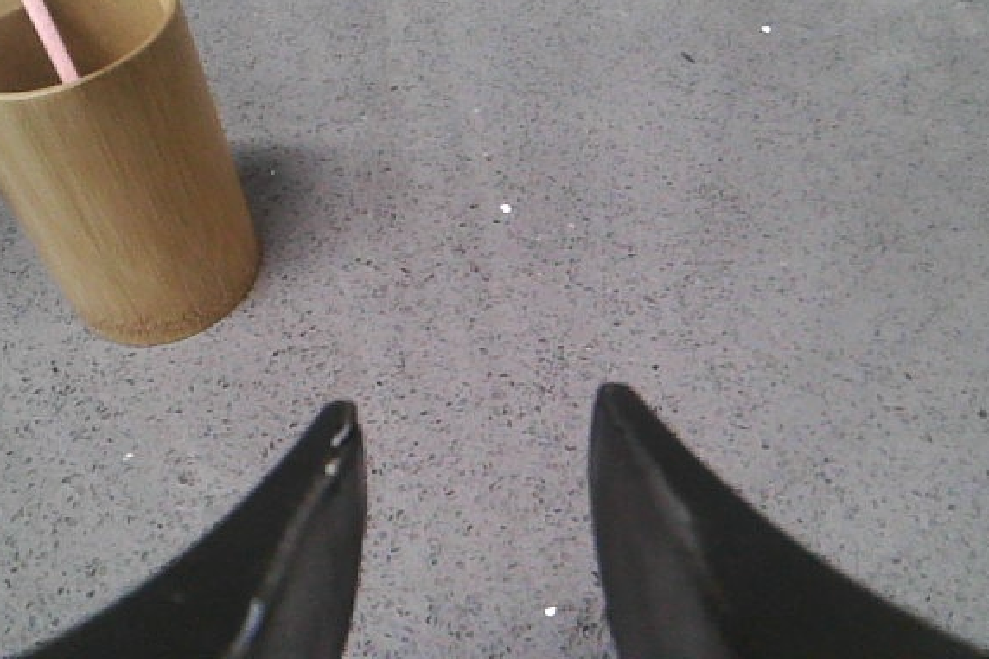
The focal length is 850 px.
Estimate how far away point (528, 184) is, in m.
0.404
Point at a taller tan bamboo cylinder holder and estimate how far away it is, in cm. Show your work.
Location: (113, 165)
Edge pixels: (11, 207), (206, 84)
Apparent size = √((206 − 11)² + (207 − 84)²) = 231 px
Actual size ≈ 7.5 cm
Depth = focal length × actual size ÷ apparent size = 850 × 7.5 ÷ 231 = 27.6 cm
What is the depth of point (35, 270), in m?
0.373
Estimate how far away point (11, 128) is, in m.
0.256
